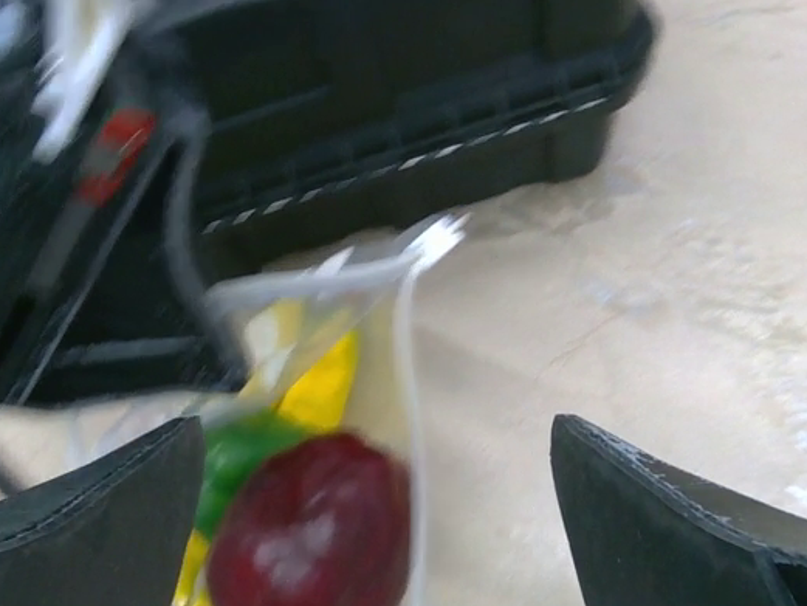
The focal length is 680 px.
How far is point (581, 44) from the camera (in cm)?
31.8
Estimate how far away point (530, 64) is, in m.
0.323
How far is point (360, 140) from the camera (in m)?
0.336
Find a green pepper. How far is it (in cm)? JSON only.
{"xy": [251, 439], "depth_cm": 28.6}
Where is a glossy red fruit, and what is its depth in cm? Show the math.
Location: (307, 571)
Edges: (219, 530), (409, 530)
Size in the image = 409 - 219 = 190 px
Actual size: about 7.1 cm
Depth = focal length * actual size / size in the image = 680 * 7.1 / 190 = 25.4 cm
